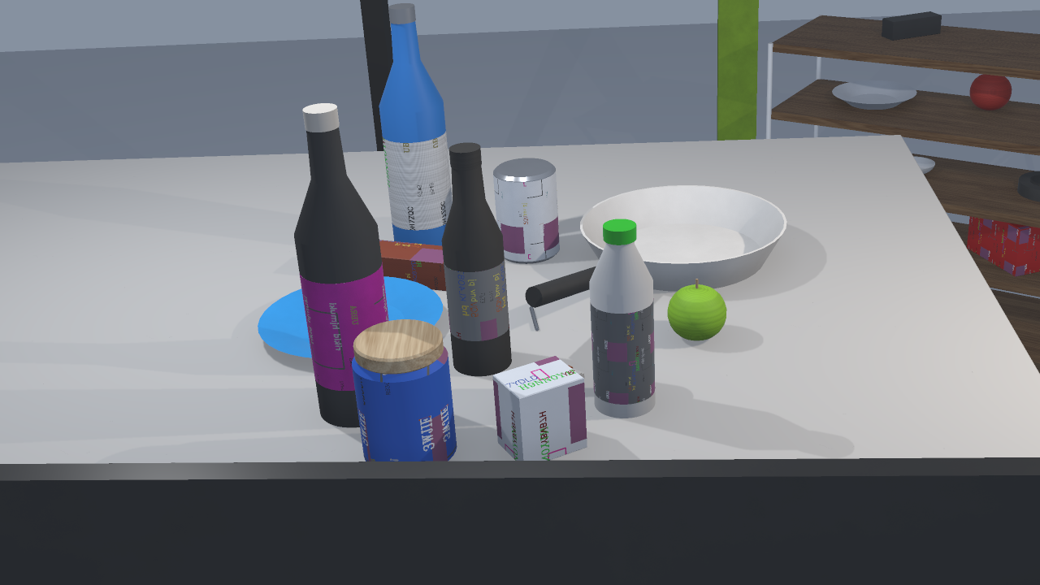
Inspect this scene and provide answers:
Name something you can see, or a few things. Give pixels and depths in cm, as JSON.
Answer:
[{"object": "jar", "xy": [404, 392], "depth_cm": 108.1}, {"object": "pan", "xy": [681, 237], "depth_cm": 155.7}]

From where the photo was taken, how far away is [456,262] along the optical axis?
1232 mm

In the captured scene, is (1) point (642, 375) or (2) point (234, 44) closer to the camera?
(1) point (642, 375)

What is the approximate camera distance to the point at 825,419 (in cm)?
116.8

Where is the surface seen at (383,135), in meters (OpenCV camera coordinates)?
(-0.161, -0.185, 1.507)

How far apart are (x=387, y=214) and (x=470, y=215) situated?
498mm

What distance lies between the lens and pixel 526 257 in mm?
1516

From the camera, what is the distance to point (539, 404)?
3.627ft

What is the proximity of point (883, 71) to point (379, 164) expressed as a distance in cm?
344.9

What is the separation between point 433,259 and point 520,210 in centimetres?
11.9

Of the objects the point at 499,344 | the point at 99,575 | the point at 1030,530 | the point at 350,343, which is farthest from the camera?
the point at 499,344

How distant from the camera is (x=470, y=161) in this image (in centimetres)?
120.0

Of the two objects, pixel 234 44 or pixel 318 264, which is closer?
pixel 318 264

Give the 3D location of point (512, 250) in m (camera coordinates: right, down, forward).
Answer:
(-0.009, -0.050, 1.518)

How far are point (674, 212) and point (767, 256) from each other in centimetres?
17.9

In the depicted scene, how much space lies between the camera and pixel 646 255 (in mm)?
1515

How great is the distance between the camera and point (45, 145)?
466.8cm

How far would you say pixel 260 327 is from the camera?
4.512 ft
